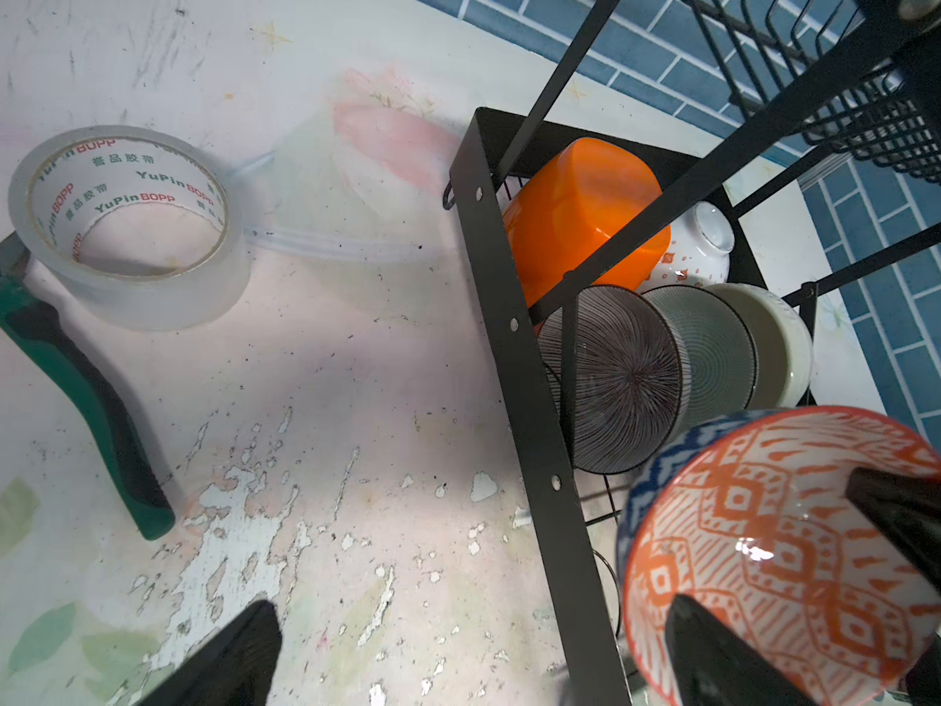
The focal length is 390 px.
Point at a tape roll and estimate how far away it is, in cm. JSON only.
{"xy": [97, 170], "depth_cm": 21.3}
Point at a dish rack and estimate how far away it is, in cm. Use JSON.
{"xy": [924, 92], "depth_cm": 10.6}
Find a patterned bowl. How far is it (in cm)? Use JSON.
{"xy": [751, 535], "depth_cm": 17.5}
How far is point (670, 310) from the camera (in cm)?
29.0
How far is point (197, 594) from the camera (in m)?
0.201
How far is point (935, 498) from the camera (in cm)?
12.5
